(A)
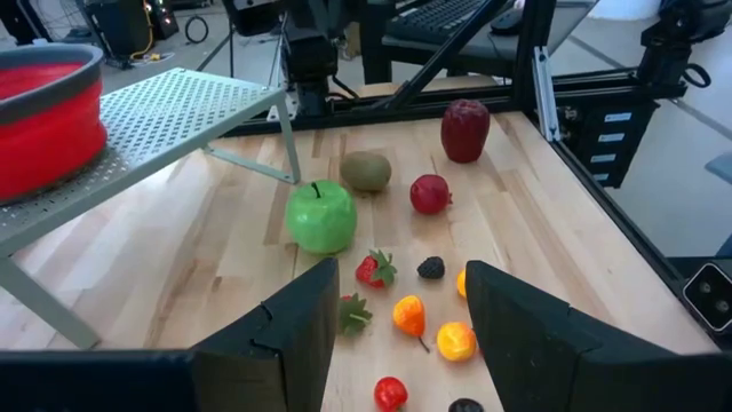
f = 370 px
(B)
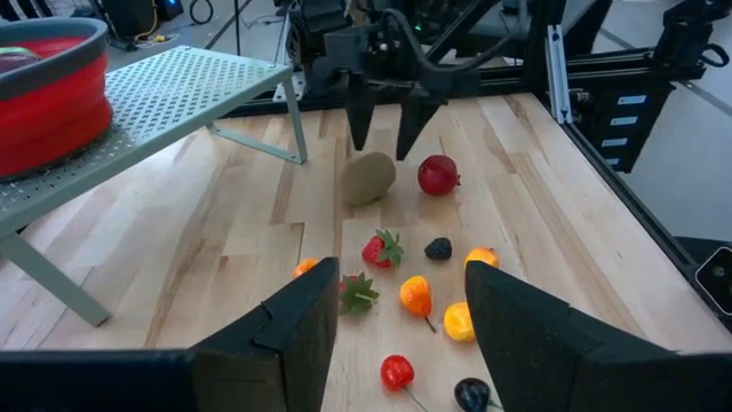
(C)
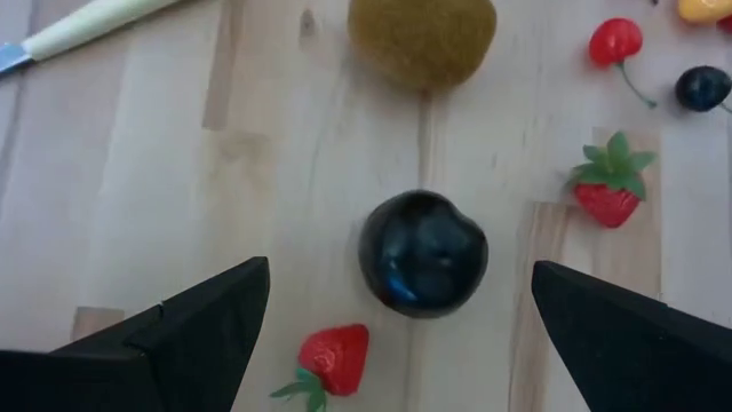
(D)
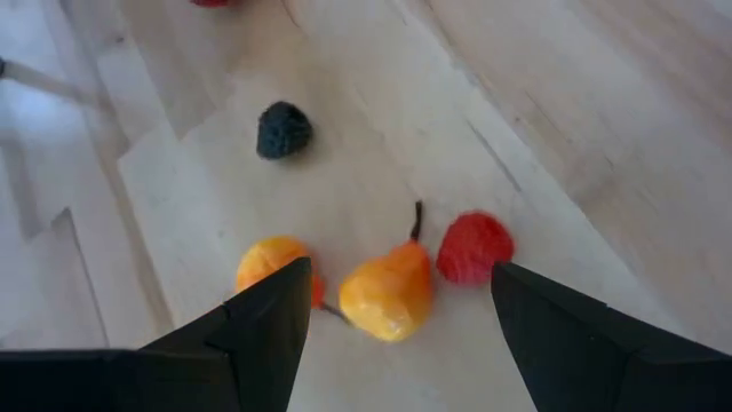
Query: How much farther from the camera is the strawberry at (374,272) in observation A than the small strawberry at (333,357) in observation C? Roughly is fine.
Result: 8 inches
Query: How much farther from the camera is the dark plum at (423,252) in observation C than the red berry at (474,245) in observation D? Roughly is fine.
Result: 1 inch
